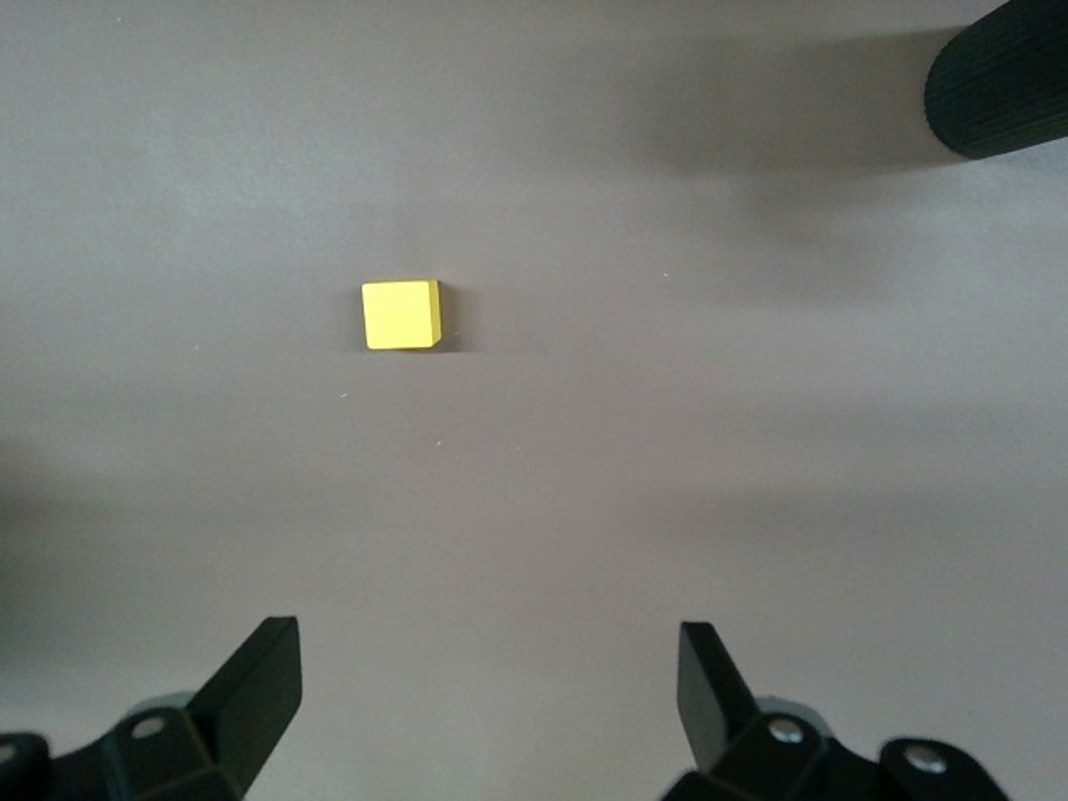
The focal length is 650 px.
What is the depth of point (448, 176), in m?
0.504
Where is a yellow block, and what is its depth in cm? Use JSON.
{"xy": [404, 314], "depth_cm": 47.8}
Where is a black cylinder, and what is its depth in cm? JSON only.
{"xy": [1002, 75], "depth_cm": 38.0}
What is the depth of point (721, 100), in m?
0.484
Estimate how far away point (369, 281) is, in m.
0.523
